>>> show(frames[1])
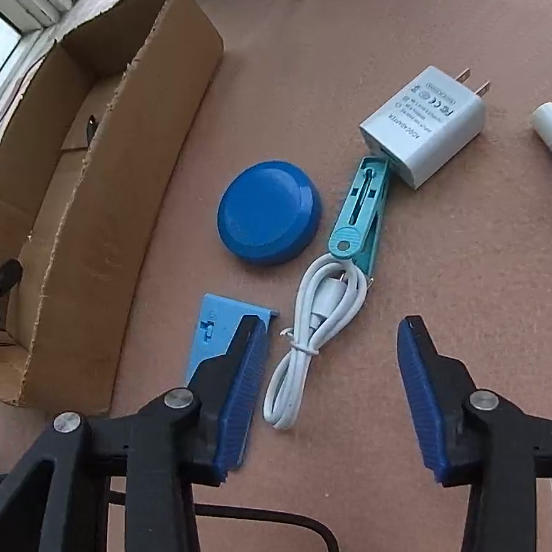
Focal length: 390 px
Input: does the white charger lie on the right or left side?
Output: right
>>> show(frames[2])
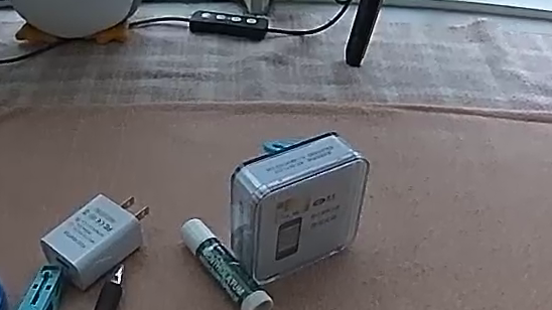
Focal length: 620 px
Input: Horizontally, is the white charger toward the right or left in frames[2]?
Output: left
